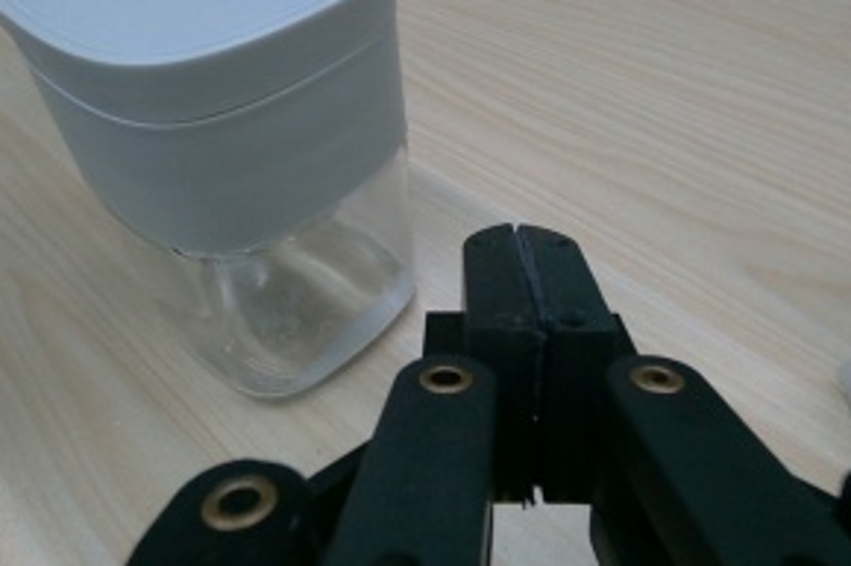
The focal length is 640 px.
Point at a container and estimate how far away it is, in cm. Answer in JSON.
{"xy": [189, 1], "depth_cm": 12.3}
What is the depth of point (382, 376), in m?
0.197
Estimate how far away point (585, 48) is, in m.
0.333
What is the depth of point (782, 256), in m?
0.232
